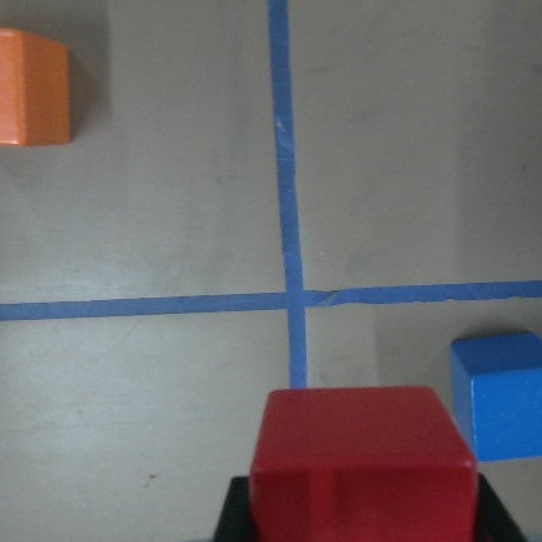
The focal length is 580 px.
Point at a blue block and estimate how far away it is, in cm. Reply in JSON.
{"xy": [511, 381], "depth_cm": 27.9}
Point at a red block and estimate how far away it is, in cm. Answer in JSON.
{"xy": [365, 471], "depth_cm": 12.8}
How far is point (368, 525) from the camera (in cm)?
13.0
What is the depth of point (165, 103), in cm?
29.3
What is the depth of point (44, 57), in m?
0.26
